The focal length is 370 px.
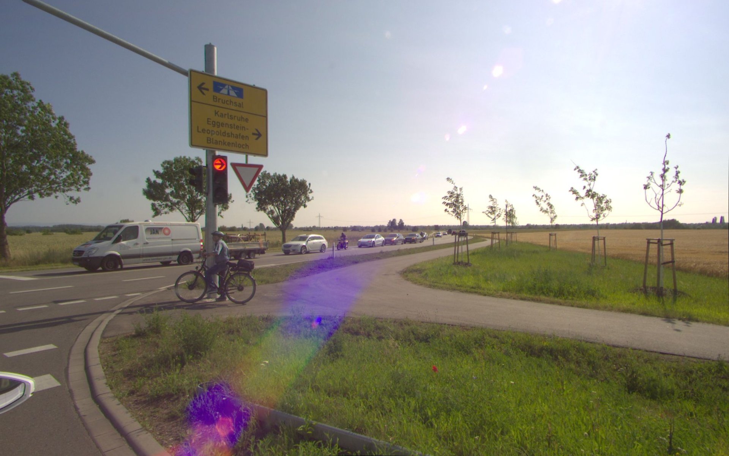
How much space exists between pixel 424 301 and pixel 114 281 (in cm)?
1068

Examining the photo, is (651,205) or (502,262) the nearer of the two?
(651,205)

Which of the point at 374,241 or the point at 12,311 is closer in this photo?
the point at 12,311

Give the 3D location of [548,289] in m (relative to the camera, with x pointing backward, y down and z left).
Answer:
(-11.17, 1.56, -5.49)

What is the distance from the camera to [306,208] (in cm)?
4931

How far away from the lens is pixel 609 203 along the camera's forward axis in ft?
70.2

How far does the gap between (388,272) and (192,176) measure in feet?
86.5

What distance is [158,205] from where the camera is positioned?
3674cm

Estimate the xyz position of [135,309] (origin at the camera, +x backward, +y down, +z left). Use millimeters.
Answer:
(-7678, 1473, 4719)

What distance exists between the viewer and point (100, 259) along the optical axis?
16.9 meters

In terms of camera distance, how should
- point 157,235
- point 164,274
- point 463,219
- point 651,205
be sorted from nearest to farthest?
point 651,205 < point 164,274 < point 157,235 < point 463,219

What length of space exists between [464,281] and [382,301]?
4.85 m

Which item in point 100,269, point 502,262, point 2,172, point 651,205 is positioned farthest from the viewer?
point 2,172

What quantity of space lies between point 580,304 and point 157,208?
37.7m

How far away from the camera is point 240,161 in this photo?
9923 mm

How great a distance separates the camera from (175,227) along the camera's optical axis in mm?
19965

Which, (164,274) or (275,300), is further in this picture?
(164,274)

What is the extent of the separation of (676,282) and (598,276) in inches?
111

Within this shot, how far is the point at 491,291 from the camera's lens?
11749mm

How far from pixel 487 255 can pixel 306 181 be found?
1182 inches

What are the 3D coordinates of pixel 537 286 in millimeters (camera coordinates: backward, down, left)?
(-11425, 1508, -5280)

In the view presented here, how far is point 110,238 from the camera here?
17498 mm

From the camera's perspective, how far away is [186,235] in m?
20.5
